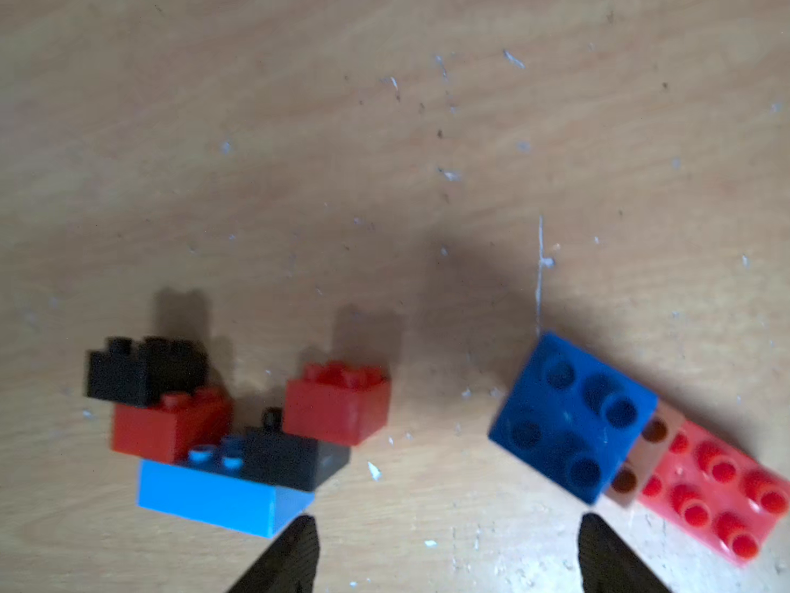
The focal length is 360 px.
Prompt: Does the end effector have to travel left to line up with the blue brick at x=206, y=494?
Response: yes

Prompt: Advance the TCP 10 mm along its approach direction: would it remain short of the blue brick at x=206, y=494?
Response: yes

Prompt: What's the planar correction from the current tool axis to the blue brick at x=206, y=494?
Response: 90 mm left; 29 mm down

